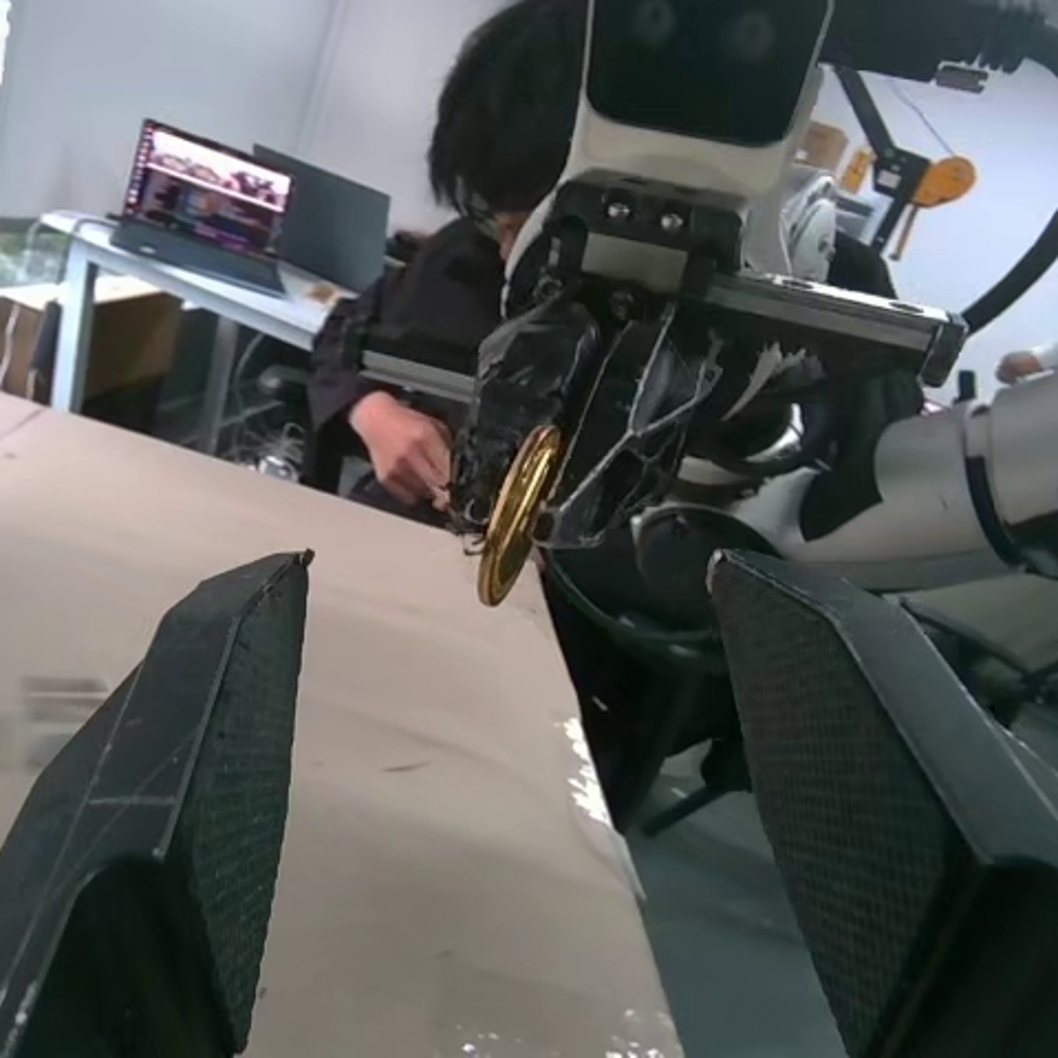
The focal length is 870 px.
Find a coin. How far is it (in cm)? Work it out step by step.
Pixel: (516, 510)
Edges: (486, 605), (548, 423)
Apparent span = sqrt((548 - 486)^2 + (605 - 423)^2) = 192 px
True span: about 2.8 cm
Distance from the camera = focal length * true span / apparent span = 870 * 2.8 / 192 = 12.7 cm
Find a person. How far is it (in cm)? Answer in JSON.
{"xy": [433, 331], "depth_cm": 93.4}
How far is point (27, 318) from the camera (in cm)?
139.8
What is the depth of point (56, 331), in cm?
142.1
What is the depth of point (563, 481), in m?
0.124
